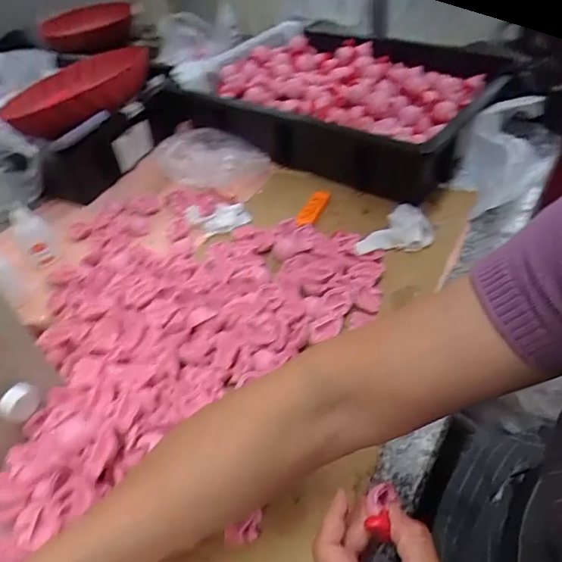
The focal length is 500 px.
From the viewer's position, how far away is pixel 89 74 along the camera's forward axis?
0.95 metres

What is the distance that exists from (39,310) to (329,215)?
384mm

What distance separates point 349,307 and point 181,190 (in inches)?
12.68

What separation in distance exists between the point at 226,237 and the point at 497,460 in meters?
0.39

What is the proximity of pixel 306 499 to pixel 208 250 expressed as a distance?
1.040ft

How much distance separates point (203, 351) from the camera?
48.3 centimetres

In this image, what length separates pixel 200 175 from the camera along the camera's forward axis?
677mm

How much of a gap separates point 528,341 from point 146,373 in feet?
1.06

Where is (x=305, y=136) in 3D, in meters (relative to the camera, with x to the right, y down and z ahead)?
(0.033, -0.192, 0.663)

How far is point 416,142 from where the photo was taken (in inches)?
23.63

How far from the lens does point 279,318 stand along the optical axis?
51.1 cm

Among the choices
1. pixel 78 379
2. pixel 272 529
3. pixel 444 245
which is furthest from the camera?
pixel 444 245

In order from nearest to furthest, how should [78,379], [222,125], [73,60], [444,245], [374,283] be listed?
[78,379]
[374,283]
[444,245]
[222,125]
[73,60]

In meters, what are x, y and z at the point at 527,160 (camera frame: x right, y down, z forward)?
(0.300, -0.147, 0.605)

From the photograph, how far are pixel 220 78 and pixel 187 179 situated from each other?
0.29 meters

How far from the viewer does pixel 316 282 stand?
536 mm

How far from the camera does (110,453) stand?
392 millimetres

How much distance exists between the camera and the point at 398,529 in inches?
12.49

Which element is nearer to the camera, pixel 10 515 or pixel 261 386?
pixel 261 386

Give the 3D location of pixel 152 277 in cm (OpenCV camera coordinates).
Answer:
(-14.7, -0.4, 56.9)

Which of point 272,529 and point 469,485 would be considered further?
point 469,485

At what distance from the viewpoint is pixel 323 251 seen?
22.89 inches

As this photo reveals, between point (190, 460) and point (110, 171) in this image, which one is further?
point (110, 171)
